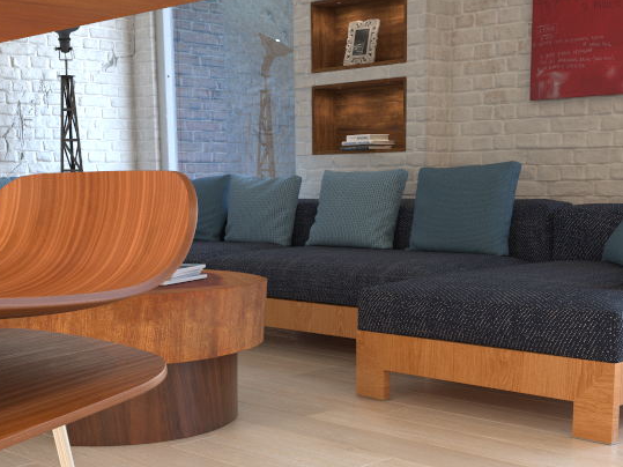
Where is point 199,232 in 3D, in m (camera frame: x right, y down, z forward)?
(-0.64, 0.00, 5.81)

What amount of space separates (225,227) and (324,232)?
3.25 feet

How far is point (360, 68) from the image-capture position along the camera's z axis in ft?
18.0

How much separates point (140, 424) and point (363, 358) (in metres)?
0.92

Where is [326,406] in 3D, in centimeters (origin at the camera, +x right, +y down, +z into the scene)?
(5, 58, 338)

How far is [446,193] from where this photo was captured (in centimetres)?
458

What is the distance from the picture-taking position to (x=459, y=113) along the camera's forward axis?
5253mm

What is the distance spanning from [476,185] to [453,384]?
109cm

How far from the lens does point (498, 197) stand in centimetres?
441

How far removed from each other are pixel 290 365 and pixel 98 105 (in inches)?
138

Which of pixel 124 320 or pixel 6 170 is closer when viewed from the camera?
pixel 124 320

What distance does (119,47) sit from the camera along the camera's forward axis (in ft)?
23.5

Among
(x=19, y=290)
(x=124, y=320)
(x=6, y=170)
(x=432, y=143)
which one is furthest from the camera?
(x=6, y=170)

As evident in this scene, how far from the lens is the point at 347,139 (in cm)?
560

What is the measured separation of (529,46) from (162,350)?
2827mm

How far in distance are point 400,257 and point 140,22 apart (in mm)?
3590

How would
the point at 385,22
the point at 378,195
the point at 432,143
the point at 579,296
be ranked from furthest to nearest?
the point at 385,22
the point at 432,143
the point at 378,195
the point at 579,296

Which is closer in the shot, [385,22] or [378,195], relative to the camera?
[378,195]

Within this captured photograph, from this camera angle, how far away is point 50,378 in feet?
2.62

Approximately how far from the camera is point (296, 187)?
5.44m

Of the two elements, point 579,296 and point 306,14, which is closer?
point 579,296

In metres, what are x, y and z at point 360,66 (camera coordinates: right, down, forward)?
(0.26, -0.87, 5.49)

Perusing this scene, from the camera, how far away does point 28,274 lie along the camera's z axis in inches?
38.5
